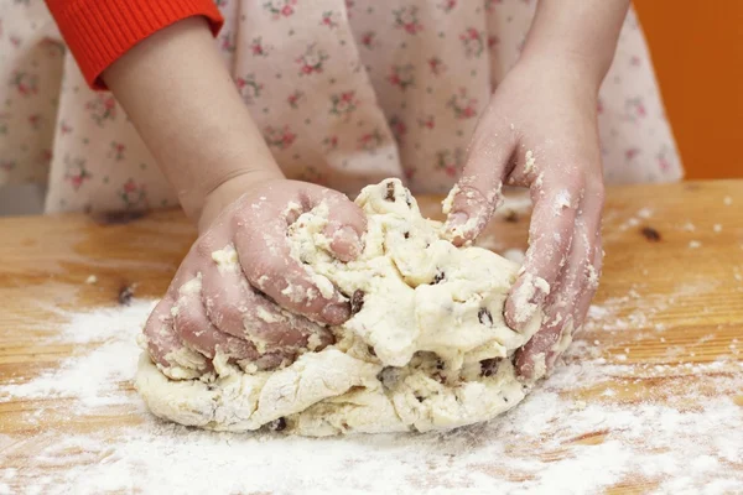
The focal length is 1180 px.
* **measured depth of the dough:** 59.5 cm
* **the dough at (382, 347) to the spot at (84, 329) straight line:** 20.8 cm
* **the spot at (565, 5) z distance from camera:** 73.1 cm
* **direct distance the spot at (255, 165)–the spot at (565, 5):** 21.8 cm
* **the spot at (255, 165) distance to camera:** 68.3 cm
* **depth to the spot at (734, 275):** 75.7 cm
